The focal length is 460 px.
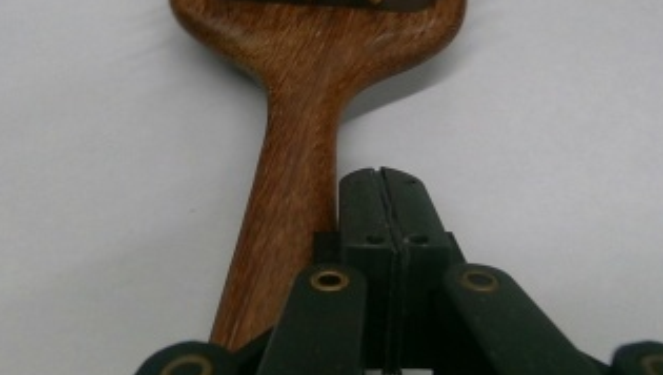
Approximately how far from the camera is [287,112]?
9.9 centimetres

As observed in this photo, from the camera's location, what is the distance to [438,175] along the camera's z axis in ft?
0.397

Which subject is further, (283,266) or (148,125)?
(148,125)

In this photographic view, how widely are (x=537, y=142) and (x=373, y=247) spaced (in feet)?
0.246

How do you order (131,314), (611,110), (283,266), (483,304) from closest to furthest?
(483,304) → (283,266) → (131,314) → (611,110)

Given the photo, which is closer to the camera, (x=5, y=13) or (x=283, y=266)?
(x=283, y=266)

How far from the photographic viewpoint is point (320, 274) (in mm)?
68

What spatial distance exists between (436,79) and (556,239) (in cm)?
5.4

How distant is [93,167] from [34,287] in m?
0.032

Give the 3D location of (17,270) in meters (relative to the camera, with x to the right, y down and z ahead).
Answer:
(-0.077, 0.020, 0.111)

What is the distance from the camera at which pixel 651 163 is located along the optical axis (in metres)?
0.123

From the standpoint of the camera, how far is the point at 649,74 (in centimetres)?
13.3

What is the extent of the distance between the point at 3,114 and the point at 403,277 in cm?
12.0

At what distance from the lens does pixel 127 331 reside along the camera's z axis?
4.19 inches

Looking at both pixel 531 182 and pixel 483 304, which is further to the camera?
pixel 531 182

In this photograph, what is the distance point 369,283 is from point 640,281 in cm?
8.1

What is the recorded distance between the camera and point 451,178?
0.397 feet

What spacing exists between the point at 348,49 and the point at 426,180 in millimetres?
40

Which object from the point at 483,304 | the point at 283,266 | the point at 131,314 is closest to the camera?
the point at 483,304

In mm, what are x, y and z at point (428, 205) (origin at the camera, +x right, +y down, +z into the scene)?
(18, 3, 85)

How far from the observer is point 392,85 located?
0.428 feet

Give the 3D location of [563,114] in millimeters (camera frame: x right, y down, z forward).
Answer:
(65, -20, 128)

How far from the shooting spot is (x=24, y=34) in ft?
0.443
